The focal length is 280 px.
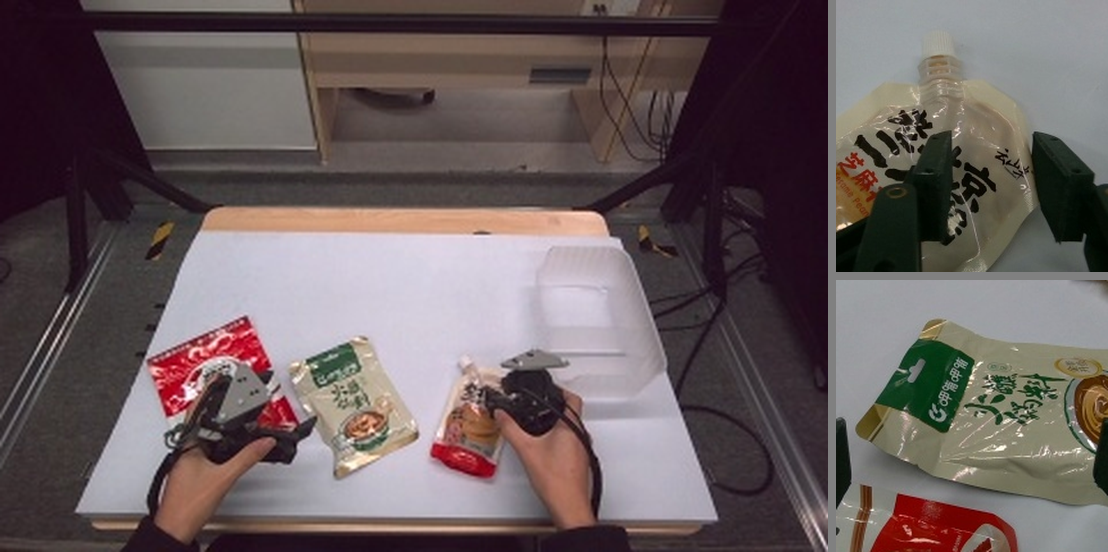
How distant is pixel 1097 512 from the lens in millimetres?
147

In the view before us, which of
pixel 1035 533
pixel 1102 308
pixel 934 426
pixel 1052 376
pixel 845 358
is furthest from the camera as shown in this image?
pixel 1102 308

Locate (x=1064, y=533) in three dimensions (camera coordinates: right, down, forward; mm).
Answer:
(45, 57, 141)

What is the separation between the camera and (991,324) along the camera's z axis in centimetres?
24.3

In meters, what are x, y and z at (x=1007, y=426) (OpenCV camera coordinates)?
(0.020, 0.006, 0.167)

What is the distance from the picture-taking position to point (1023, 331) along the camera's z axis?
23.5cm

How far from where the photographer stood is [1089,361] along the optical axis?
0.201 metres

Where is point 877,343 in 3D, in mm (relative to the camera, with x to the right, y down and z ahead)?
(-82, -63, 234)

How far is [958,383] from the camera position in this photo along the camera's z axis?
19.6 centimetres

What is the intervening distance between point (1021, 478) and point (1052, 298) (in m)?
0.184

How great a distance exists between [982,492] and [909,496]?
0.131ft

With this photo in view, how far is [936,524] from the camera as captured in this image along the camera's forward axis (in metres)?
0.130

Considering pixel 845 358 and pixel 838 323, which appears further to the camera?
pixel 838 323

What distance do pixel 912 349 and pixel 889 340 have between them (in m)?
0.049

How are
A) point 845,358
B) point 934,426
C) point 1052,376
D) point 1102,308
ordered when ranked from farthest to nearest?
point 1102,308 → point 845,358 → point 1052,376 → point 934,426

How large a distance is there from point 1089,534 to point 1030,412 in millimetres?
70

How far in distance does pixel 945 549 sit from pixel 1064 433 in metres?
0.087

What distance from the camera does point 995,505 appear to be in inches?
5.90

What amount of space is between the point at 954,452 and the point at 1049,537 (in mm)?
64

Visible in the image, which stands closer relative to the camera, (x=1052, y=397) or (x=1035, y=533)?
(x=1035, y=533)

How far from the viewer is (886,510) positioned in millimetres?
136

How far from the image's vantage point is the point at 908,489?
0.510ft

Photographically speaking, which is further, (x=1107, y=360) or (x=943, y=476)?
(x=1107, y=360)
